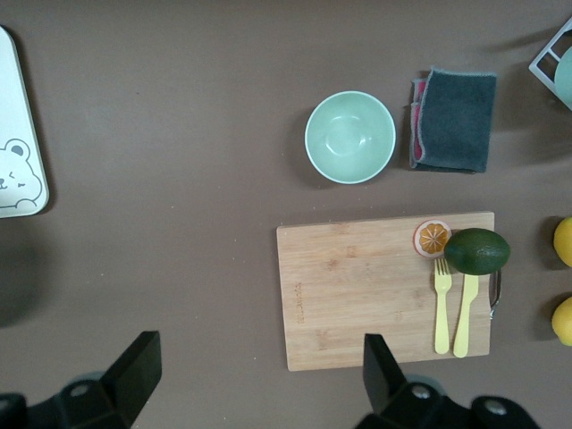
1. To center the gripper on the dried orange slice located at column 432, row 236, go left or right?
right
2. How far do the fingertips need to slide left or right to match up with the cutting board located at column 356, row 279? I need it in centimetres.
11.8 right
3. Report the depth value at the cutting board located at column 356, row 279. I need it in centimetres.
53.0
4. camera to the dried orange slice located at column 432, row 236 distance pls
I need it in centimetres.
51.3
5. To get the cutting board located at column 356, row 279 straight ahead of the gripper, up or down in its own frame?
down
